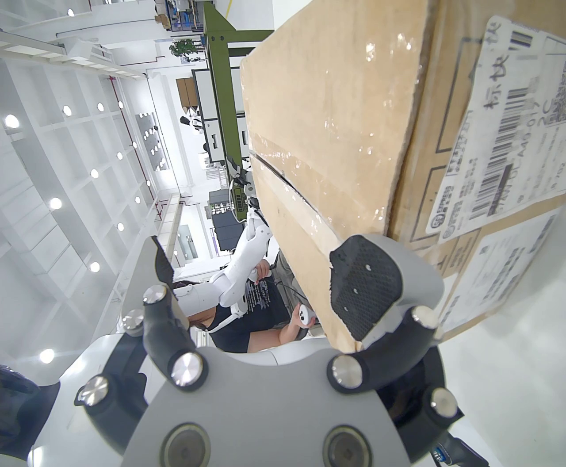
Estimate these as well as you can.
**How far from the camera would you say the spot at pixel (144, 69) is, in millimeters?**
5747 millimeters

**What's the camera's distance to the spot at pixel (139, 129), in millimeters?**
6292 millimeters

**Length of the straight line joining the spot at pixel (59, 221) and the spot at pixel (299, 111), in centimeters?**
606.5 centimeters

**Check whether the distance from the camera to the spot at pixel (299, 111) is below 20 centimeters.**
yep

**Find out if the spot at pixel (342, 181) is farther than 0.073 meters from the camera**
yep

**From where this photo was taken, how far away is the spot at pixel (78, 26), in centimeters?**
437.1 centimeters

